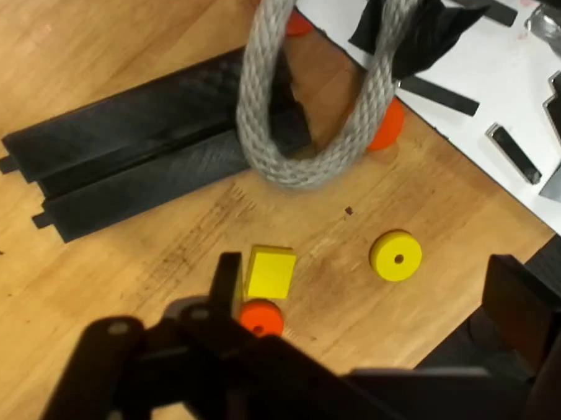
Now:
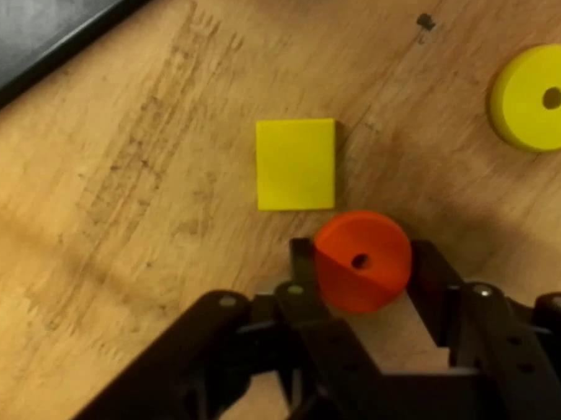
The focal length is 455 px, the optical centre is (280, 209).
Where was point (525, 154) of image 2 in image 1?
[381, 277]
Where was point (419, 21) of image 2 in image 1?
[346, 210]
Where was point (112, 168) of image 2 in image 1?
[164, 261]
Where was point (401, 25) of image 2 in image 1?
[337, 210]
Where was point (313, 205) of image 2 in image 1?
[275, 296]
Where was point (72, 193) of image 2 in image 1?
[135, 272]
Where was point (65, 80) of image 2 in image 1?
[148, 211]
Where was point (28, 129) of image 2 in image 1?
[118, 234]
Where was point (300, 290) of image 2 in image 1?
on the gripper
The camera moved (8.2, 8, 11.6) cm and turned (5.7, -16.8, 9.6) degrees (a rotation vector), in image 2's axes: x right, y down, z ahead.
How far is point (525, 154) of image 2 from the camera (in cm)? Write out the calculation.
Same point in image 1: (381, 277)
Lens distortion: small
With the camera's turn undone = (381, 277) rotated by (-5.7, 16.8, -9.6) degrees = (555, 303)
Parallax in y = 303 - 154 = 149 px
Pixels from centre = 303 - 209 = 94 px
Depth = (focal length * move down - pixels from centre * move ahead) / parallax = (455 * 8 - 94 * 11.6) / 149 = (3640 - 1090.4) / 149 = 2549.6 / 149 = 17.1 cm
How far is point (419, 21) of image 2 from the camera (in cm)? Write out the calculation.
Same point in image 1: (346, 210)
Lens distortion: small
With the camera's turn undone = (346, 210) rotated by (-5.7, 16.8, -9.6) degrees = (496, 234)
Parallax in y = 234 - 21 = 213 px
Pixels from centre = 234 - 209 = 25 px
Depth = (focal length * move down - pixels from centre * move ahead) / parallax = (455 * 8 - 25 * 11.6) / 213 = (3640 - 290) / 213 = 3350 / 213 = 15.7 cm
